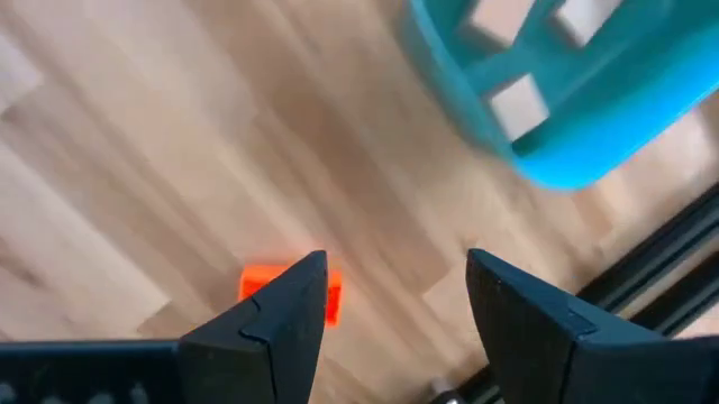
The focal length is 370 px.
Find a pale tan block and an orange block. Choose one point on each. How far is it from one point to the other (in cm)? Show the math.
Pale tan block: at (520, 110), depth ~ 22.8 cm
Orange block: at (261, 273), depth ~ 24.1 cm
Gap across the image ~ 19.7 cm
Depth gap = 24.1 - 22.8 = 1.3 cm
Distance = sqrt(gap across the image**2 + depth gap**2) = sqrt(19.7**2 + 1.3**2) = 19.7 cm
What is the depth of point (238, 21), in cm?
21.6
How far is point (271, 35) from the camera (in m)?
0.220
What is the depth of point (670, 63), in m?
0.217
